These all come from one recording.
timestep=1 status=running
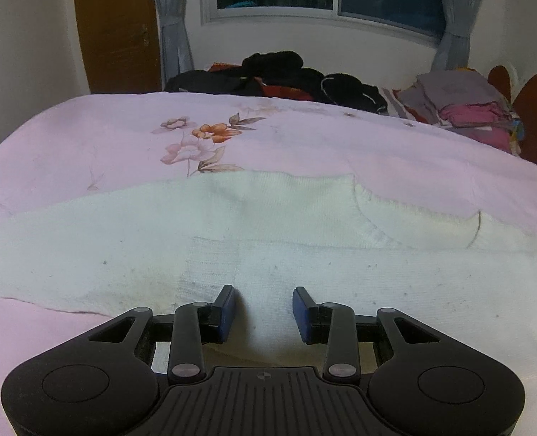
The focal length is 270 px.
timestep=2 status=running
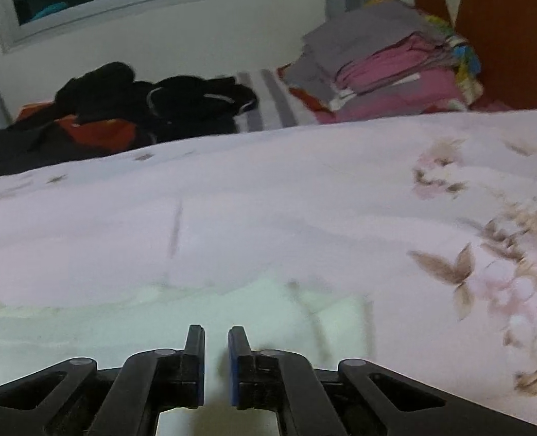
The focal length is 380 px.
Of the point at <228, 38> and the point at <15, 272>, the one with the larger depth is the point at <228, 38>.
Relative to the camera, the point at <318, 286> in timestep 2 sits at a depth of 23.6 cm.
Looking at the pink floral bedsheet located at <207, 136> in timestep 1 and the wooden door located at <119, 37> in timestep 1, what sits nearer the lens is the pink floral bedsheet.
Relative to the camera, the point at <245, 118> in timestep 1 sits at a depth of 33.6 cm.
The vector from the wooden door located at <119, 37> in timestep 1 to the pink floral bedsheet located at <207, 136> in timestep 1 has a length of 211.0 cm.
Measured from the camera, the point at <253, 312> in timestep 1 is 14.9 cm away.
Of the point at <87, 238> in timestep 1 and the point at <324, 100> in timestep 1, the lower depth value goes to the point at <87, 238> in timestep 1.
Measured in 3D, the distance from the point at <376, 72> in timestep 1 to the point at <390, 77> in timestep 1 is 10.4 cm.
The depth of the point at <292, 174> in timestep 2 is 34.3 cm.
